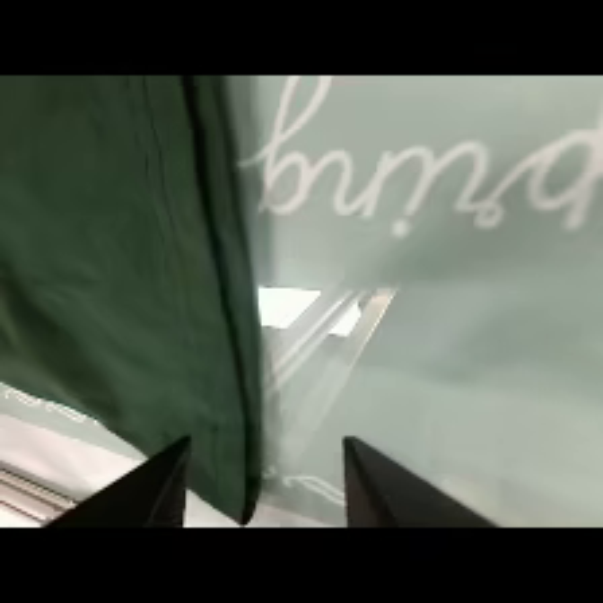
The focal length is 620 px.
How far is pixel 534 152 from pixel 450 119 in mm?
18

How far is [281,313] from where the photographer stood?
0.20m

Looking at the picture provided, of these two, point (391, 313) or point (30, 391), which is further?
point (30, 391)

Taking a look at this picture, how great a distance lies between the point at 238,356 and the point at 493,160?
0.11 meters

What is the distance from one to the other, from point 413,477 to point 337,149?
85 millimetres

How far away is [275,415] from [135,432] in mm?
97

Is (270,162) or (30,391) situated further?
(30,391)

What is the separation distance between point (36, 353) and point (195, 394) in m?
0.10

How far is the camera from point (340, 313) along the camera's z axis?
0.18 meters

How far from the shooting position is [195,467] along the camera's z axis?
28.4cm

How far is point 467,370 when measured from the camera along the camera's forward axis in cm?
16.9

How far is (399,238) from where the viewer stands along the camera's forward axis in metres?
0.16

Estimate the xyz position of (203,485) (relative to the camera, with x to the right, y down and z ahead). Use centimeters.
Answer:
(-2.8, 7.1, 29.0)

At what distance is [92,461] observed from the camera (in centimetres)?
35.5

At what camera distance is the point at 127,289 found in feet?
0.76

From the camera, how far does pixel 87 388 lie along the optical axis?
0.30m

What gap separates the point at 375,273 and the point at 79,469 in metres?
0.27

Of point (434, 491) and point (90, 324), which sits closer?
point (434, 491)

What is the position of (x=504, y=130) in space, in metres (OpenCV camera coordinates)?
(0.050, -0.042, 0.127)

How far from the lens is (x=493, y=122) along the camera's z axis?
0.419 ft

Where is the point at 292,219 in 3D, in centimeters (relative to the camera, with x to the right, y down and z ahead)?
(0.8, -3.2, 17.1)
